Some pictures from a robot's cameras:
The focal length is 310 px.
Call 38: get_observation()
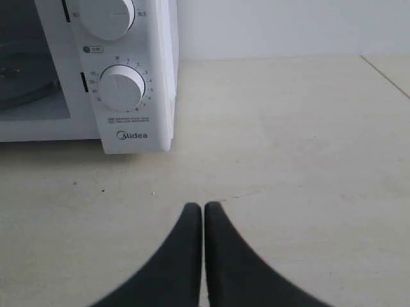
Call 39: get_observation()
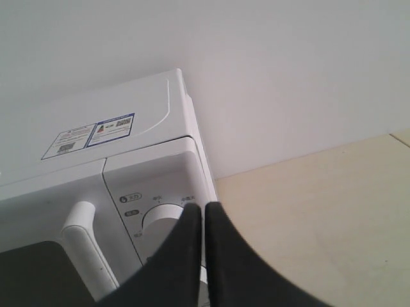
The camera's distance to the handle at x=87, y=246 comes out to 10.2in.
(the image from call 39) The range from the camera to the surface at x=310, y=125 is 25.6in.
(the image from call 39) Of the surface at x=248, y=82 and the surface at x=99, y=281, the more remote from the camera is the surface at x=248, y=82.
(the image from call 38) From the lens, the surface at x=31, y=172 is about 15.7in away.
